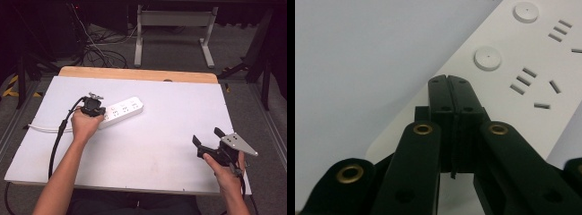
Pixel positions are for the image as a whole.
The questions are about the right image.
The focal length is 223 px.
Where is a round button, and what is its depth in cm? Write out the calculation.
Pixel: (487, 58)
Edges: (474, 58), (500, 58)
Apparent span = 500 − 474 = 26 px
Actual span ≈ 1.5 cm
Depth = focal length × actual span / apparent span = 223 × 1.5 / 26 = 12.9 cm
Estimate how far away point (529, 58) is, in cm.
12.5
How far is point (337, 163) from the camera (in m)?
0.065
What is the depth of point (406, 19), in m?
0.182
